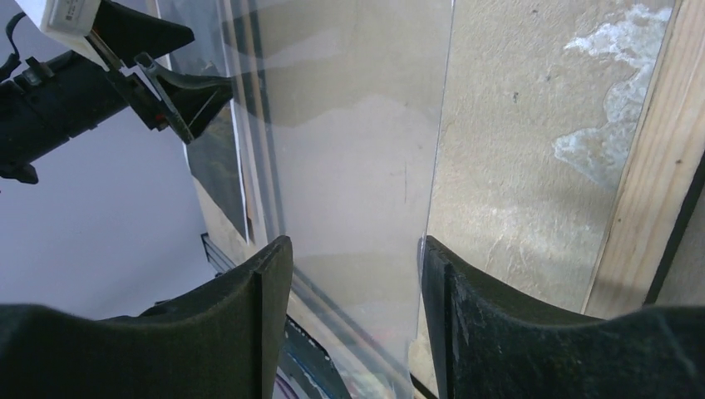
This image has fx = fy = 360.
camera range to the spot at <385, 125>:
22cm
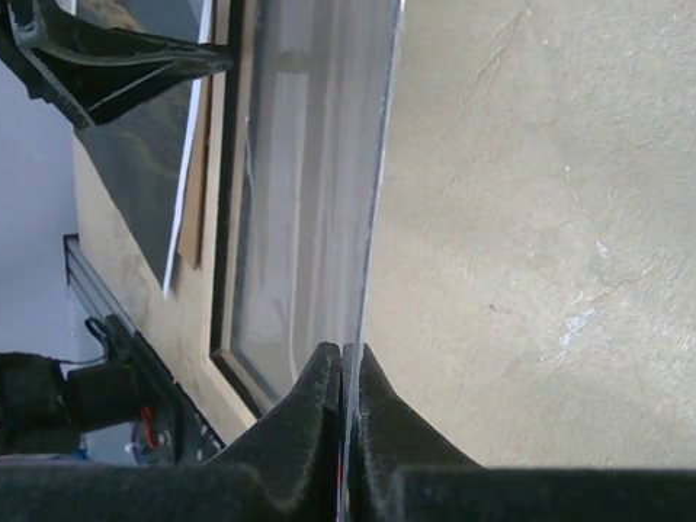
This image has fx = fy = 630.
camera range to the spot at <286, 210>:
35cm
